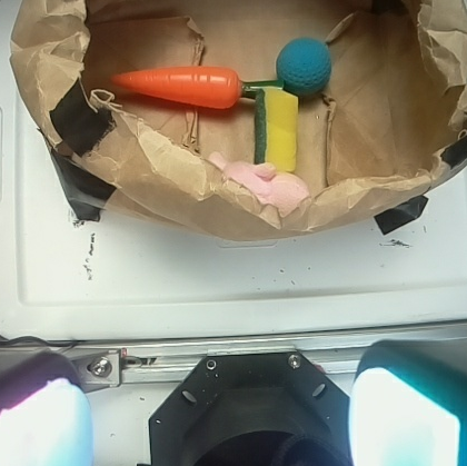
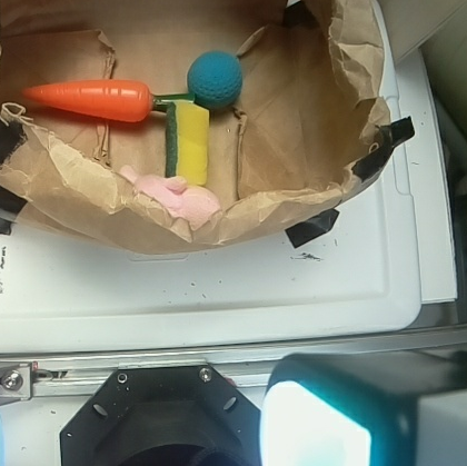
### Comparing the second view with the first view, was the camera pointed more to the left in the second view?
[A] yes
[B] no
B

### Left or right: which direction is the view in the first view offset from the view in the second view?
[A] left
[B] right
A

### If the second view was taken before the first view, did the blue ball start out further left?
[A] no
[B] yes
B

